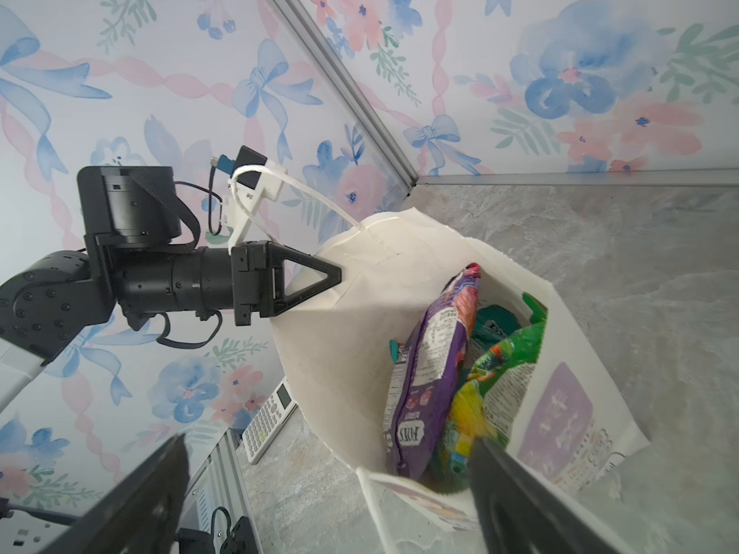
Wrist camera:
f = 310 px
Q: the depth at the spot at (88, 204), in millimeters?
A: Maybe 225 mm.
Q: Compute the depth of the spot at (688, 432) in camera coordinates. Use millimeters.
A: It's roughly 302 mm from the lens.
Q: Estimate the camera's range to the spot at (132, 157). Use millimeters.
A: It's about 485 mm away.
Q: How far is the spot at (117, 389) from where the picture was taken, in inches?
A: Close to 21.3 in.
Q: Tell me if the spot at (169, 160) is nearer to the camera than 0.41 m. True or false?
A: false
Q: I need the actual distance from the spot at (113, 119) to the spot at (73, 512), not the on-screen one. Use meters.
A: Around 0.699 m, point to point.
